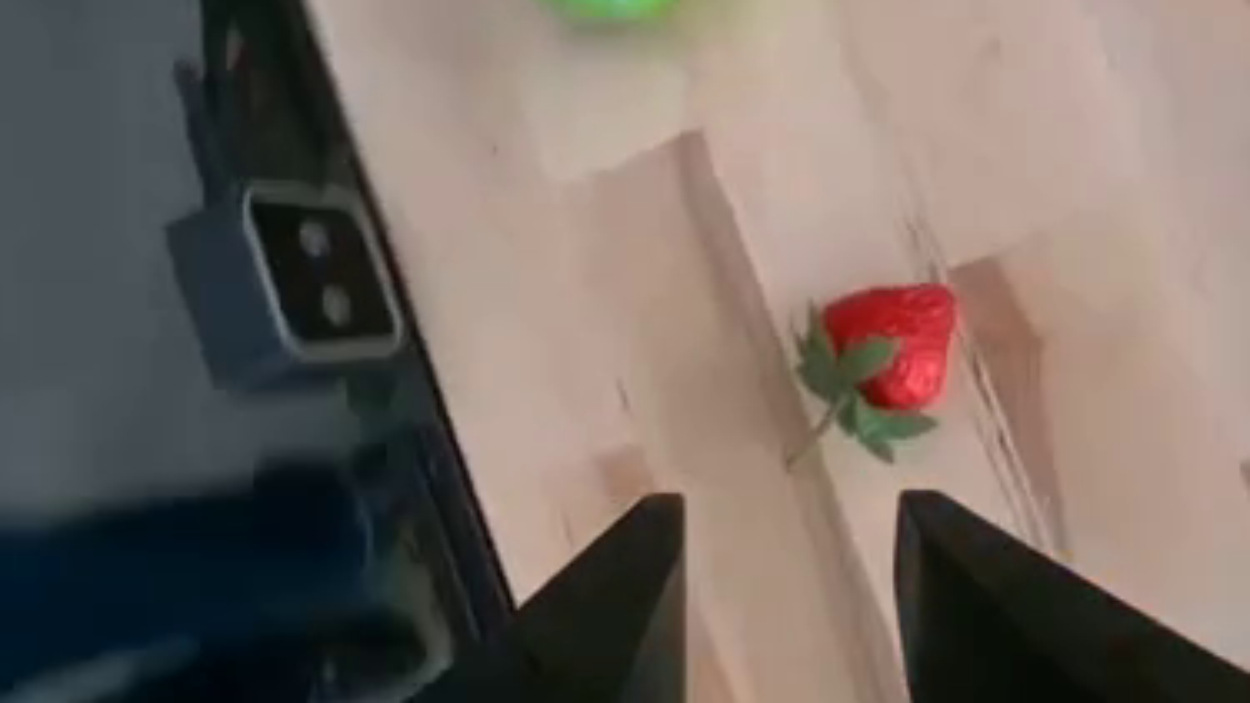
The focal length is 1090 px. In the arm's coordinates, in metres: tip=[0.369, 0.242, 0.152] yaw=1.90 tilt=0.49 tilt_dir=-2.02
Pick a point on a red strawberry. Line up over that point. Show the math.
Red strawberry: at (881, 351)
Going straight down, the gripper lands at: (980, 419)
Gap right in the picture ≈ -0.018 m
Gap up in the picture ≈ 0.017 m
Picture right, in the arm's axes = (cos(yaw), sin(yaw)) = (cos(1.90), sin(1.90)) = (-0.323, 0.946)
Picture up, in the arm's axes = (-sin(yaw), cos(yaw)) = (-0.946, -0.323)
Move = gap right × picture right + gap up × picture up = -0.018 × (-0.323, 0.946) + 0.017 × (-0.946, -0.323) = (-0.010, -0.023) m
Target = tip + move = (0.369, 0.242) + (-0.010, -0.023) = (0.359, 0.219) m
Distance to move = √((-0.010)² + (-0.023)²) = 0.025 m
Lined up before the move (within 0.02 m)? 0.025 ≥ 0.02, so no
